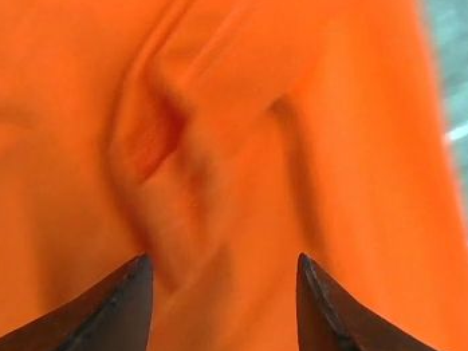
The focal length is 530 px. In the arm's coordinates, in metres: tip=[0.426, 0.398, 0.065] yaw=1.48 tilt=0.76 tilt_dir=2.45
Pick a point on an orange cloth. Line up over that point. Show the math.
Orange cloth: pixel (65, 79)
Where the gripper would land: (176, 232)
Offset right in the picture ≈ -0.033 m
Offset up in the picture ≈ 0.052 m
Picture right, in the arm's axes = (cos(yaw), sin(yaw)) = (cos(1.48), sin(1.48)) = (0.091, 0.996)
Picture up, in the arm's axes = (-sin(yaw), cos(yaw)) = (-0.996, 0.091)
Move = offset right × picture right + offset up × picture up = -0.033 × (0.091, 0.996) + 0.052 × (-0.996, 0.091) = (-0.055, -0.028) m
New position = tip + move = (0.426, 0.398) + (-0.055, -0.028) = (0.371, 0.370) m
Distance to move = √((-0.055)² + (-0.028)²) = 0.062 m
Lined up before the move (within 0.02 m)? 0.062 ≥ 0.02, so no
